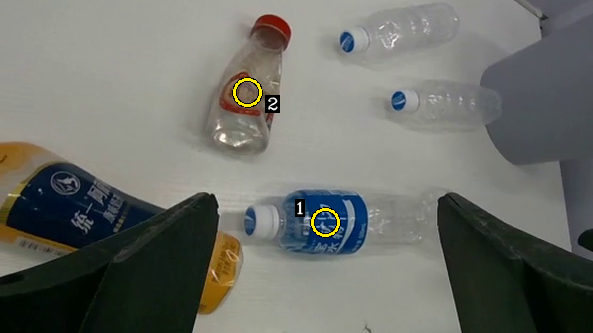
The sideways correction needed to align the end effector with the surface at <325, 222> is 1.1 cm left.
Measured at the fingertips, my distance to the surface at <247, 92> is 24.3 cm.
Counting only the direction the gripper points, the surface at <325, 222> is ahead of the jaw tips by 10.7 cm.
